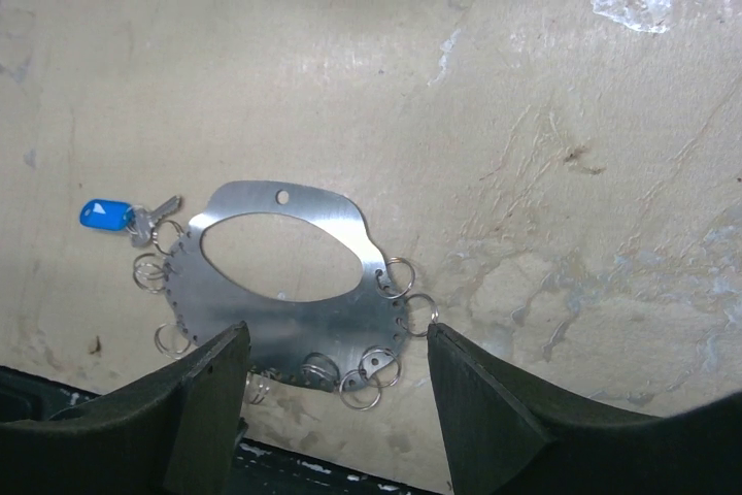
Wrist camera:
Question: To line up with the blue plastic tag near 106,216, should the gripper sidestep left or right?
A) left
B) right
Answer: A

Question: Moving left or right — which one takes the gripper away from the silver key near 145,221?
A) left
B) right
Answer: B

